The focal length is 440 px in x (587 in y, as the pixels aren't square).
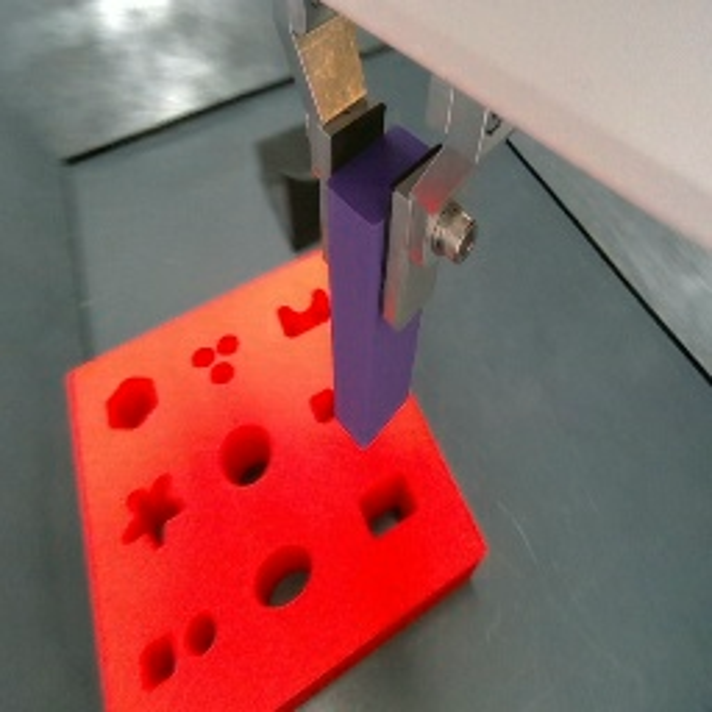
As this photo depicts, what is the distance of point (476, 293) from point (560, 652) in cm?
24.2

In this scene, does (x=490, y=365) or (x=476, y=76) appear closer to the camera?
(x=476, y=76)

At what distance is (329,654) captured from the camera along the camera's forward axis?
25.0cm

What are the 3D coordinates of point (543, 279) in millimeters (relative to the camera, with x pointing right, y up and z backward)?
(198, 60, -438)

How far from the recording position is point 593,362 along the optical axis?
39.4cm

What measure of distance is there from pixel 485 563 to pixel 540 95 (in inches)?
11.89

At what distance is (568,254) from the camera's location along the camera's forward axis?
453mm

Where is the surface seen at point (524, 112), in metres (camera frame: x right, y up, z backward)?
(0.027, 0.028, -0.065)

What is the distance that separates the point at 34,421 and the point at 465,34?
0.370 m

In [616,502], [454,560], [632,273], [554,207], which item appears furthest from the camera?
[554,207]

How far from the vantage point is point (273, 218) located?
478 millimetres

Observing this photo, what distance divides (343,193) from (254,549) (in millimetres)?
203

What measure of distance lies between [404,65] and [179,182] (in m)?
0.335

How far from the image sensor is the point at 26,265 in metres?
0.395

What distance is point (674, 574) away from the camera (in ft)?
1.031

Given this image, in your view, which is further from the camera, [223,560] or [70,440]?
[70,440]

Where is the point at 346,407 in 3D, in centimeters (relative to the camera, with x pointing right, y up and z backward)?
(-0.1, -1.7, -20.0)

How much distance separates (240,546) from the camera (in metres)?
0.277

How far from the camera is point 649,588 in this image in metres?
0.310

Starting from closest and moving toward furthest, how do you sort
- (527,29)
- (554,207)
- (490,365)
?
(527,29) → (490,365) → (554,207)

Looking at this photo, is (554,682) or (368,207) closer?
(368,207)

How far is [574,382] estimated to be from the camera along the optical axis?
0.385 metres

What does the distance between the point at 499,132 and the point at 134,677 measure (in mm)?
276
